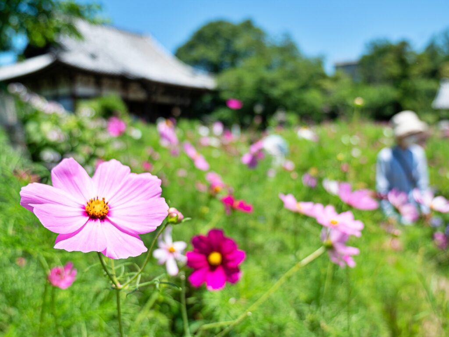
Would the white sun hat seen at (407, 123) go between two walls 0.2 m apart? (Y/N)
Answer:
N.
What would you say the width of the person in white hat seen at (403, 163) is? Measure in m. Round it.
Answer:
0.5 m.
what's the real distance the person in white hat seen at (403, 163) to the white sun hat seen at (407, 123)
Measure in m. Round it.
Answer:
0.4 m.
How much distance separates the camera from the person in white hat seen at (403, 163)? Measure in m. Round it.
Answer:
3.8 m.
